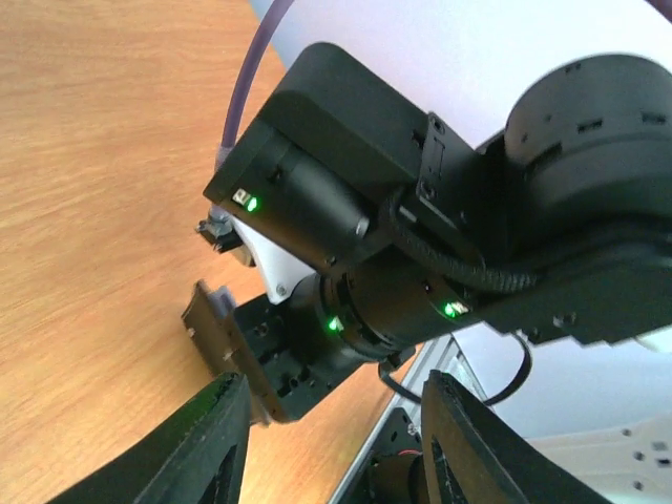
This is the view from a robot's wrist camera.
The z-distance from the camera to the surface at (256, 202) is fourteen centimetres.
The 3D distance between the surface at (600, 27) and the surface at (116, 74) comes to fifty-four centimetres.
The surface at (193, 165) lies at roughly forty-six centimetres from the camera.
